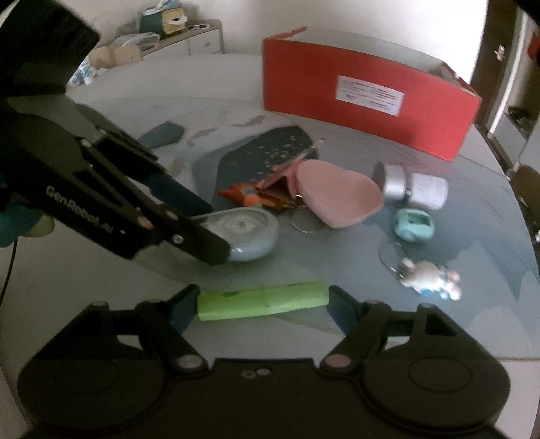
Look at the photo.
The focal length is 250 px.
Q1. Looking at this photo, what's the depth of the point at [400, 180]?
(A) 7.2 in
(B) 4.4 in
A1. A

Q2. Quick one: depth of the point at [170, 144]?
(A) 21.7 in
(B) 10.9 in
(C) 2.8 in
(D) 5.5 in
A2. B

Q3. The point at [430, 116] is how far from the camera?
(A) 14.7 in
(B) 40.4 in
(C) 24.4 in
(D) 8.9 in
A3. D

Q4. What depth does the camera see the point at [239, 270] at?
(A) 14.3 in
(B) 60.2 in
(C) 29.3 in
(D) 7.0 in
A4. D

